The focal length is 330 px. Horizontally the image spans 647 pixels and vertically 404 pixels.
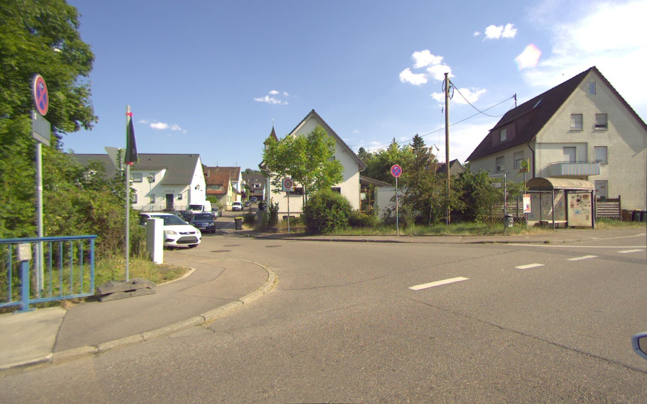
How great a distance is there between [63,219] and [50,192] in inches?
25.5

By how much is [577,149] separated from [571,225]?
11768mm

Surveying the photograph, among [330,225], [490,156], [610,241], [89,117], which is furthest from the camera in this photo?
[490,156]

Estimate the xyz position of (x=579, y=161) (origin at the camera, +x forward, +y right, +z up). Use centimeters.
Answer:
(2606, 1989, 322)

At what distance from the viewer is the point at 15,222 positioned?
6.81m

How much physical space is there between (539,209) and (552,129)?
12278mm

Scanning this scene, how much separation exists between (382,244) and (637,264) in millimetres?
7235

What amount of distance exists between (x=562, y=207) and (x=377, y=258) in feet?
53.1

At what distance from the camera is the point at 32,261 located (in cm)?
554

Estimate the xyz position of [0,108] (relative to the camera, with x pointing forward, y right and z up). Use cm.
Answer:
(919, -902, 256)

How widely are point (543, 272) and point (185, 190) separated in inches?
1960

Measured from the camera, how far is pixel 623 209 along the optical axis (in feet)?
87.2

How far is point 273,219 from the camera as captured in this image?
24.3m

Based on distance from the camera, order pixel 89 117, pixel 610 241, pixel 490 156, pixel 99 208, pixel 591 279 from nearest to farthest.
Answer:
pixel 591 279
pixel 99 208
pixel 610 241
pixel 89 117
pixel 490 156

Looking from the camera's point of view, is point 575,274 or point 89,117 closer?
point 575,274

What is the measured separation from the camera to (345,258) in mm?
9735

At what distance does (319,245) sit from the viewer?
527 inches

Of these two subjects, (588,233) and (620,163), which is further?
(620,163)

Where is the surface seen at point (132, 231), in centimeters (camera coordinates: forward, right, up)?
(856, -500, -66)

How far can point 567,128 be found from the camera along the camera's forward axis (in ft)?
89.2

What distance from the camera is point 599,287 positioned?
615cm

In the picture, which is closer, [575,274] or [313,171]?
[575,274]

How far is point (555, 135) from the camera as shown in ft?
89.2
